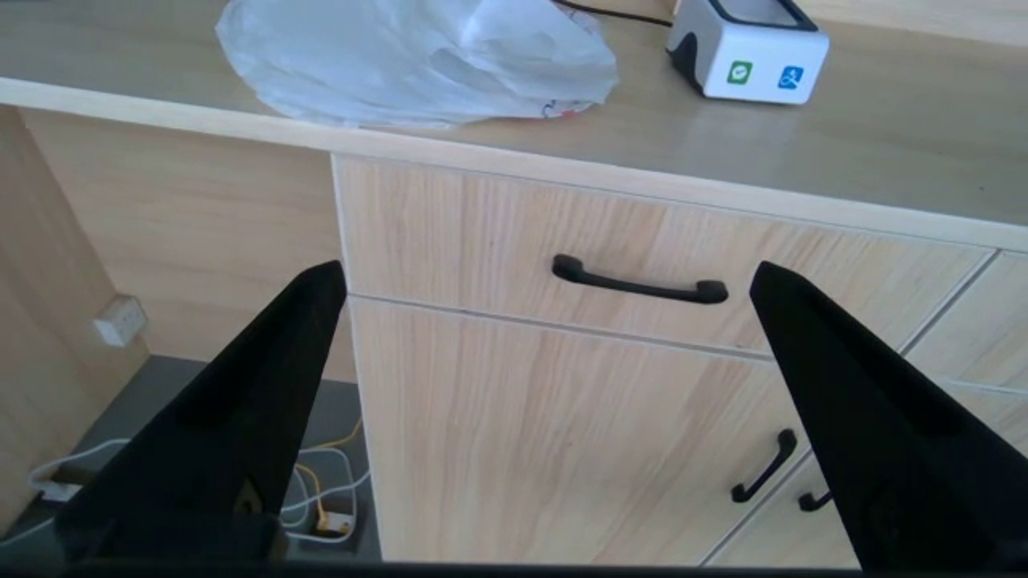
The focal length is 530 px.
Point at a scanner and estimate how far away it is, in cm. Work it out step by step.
Location: (749, 45)
Opposite edges: (667, 52), (828, 52)
Span in pixels = 828 - 667 = 161 px
Real span ≈ 11.5 cm
Distance = focal length · real span / span in pixels = 530 · 11.5 / 161 = 37.9 cm
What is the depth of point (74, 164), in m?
1.017
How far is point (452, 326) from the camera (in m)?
0.390
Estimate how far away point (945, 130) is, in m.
0.389
